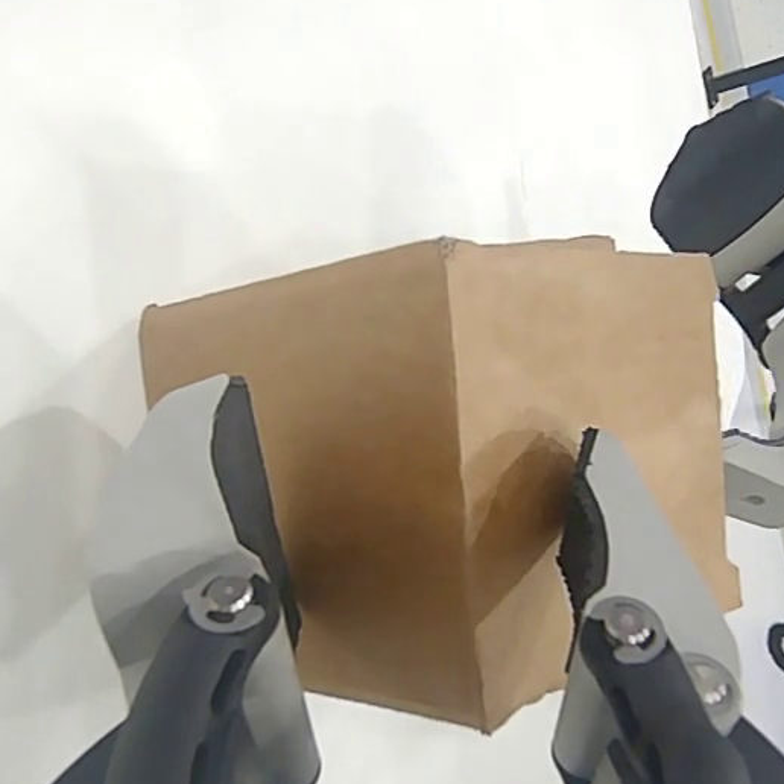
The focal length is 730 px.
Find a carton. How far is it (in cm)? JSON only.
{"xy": [500, 395], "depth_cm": 11.9}
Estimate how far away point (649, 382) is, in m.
0.149
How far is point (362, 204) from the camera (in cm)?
22.3
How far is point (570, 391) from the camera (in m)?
0.132
